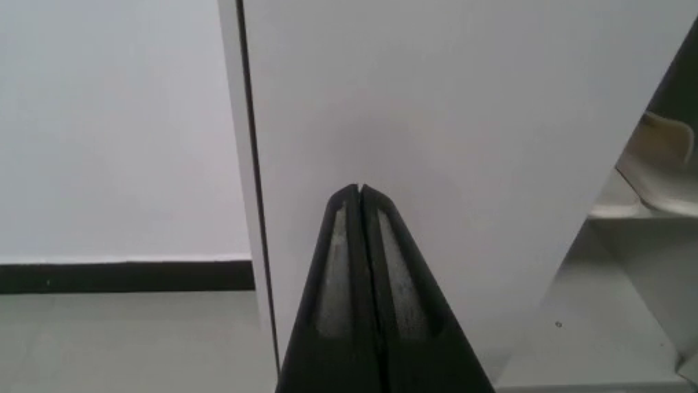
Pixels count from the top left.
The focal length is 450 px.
Prompt: I'd like to know which is nearer the camera: point [406, 136] or point [176, 32]. Answer in a sentence.
Response: That would be point [406, 136].

Prompt: I'd like to know which is nearer the camera: point [653, 392] or point [359, 164]. Answer in a sentence.
Response: That would be point [359, 164].

Prompt: What's the depth to point [94, 249]? Roughly is fine. Tell me briefly.
Response: Depth: 62 cm.

Prompt: Work out how far point [33, 342] is from point [406, 136]. Roughly is fine. Tell me briefly.
Response: Around 63 cm.

Prompt: Quick one: depth of point [33, 342]? Roughly is fine. Tell me briefly.
Response: About 60 cm from the camera.

Prompt: What distance separates point [132, 282] from the camera? Roughly is fine. Tell me briefly.
Response: Looks like 65 cm.

